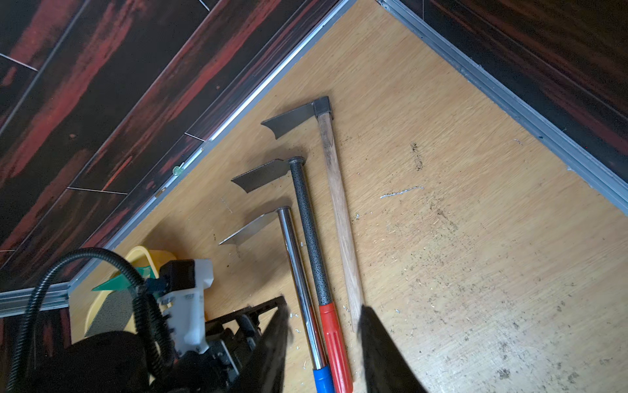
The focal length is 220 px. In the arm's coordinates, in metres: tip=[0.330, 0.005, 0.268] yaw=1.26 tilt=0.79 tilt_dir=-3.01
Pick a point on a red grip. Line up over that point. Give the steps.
Red grip: at (334, 341)
Spot straight below the gripper: (389, 272)
Gap right in the image ≈ -0.082 m
Gap up in the image ≈ -0.094 m
Image right, in the arm's axes = (cos(yaw), sin(yaw)) = (cos(1.26), sin(1.26)) = (0.306, 0.952)
Image up, in the arm's axes = (-sin(yaw), cos(yaw)) = (-0.952, 0.306)
Move = gap right × image right + gap up × image up = -0.082 × (0.306, 0.952) + (-0.094) × (-0.952, 0.306) = (0.064, -0.107) m
Target = tip + move = (0.330, 0.005) + (0.064, -0.107) = (0.394, -0.102) m
Length of the move = √(0.064² + (-0.107)²) = 0.125 m
Lined up already (within 0.02 m)? 0.125 ≥ 0.02, so no
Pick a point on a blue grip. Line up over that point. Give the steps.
Blue grip: at (323, 381)
Spot straight below the gripper: (389, 272)
Gap right in the image ≈ -0.099 m
Gap up in the image ≈ -0.144 m
Image right, in the arm's axes = (cos(yaw), sin(yaw)) = (cos(1.26), sin(1.26)) = (0.306, 0.952)
Image up, in the arm's axes = (-sin(yaw), cos(yaw)) = (-0.952, 0.306)
Move = gap right × image right + gap up × image up = -0.099 × (0.306, 0.952) + (-0.144) × (-0.952, 0.306) = (0.107, -0.138) m
Target = tip + move = (0.330, 0.005) + (0.107, -0.138) = (0.437, -0.133) m
Length of the move = √(0.107² + (-0.138)²) = 0.175 m
Lined up already (within 0.02 m)? 0.175 ≥ 0.02, so no
